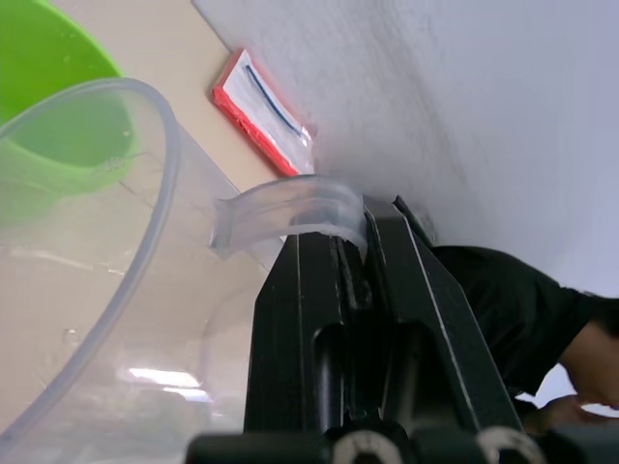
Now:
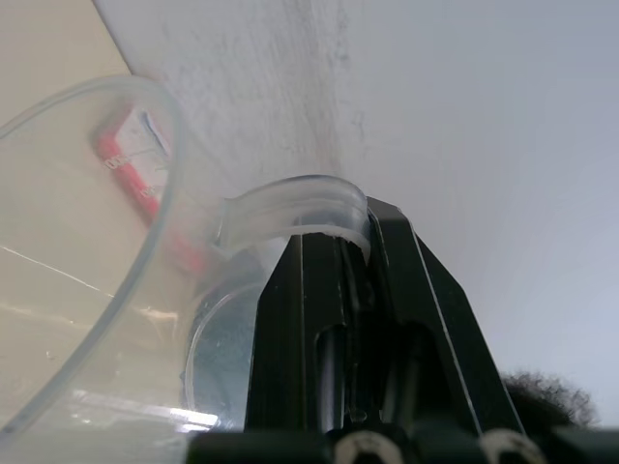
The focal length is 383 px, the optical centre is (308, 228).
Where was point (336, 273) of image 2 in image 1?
on the gripper
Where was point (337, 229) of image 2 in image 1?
moved
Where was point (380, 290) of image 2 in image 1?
on the gripper
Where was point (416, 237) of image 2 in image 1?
on the gripper
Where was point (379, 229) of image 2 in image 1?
on the gripper
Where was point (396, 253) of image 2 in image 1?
on the gripper
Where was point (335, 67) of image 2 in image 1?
out of view
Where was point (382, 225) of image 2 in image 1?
on the gripper
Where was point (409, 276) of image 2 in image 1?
on the gripper
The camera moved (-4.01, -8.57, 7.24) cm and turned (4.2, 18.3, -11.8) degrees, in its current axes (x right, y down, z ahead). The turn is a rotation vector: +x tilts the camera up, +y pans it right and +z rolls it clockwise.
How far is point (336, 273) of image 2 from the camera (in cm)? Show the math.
Match in image 1: it moves with the camera, so can't triangulate
Estimated depth ≈ 6.5 cm
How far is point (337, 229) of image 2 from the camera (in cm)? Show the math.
Match in image 1: it moved, so can't triangulate
Estimated depth ≈ 7.2 cm
